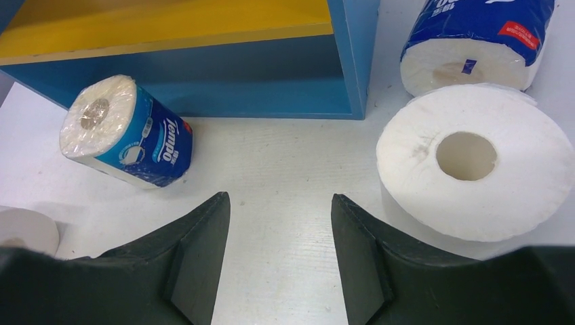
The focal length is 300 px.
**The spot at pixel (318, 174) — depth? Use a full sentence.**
Along the camera's viewing axis, the spot at pixel (318, 174) is 0.329 metres out.

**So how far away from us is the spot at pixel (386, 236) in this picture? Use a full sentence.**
The depth of the spot at pixel (386, 236) is 0.089 metres.

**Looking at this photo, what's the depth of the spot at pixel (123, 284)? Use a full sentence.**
From where the picture was taken, the spot at pixel (123, 284) is about 0.051 metres away.

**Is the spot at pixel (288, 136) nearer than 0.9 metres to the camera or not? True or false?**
True.

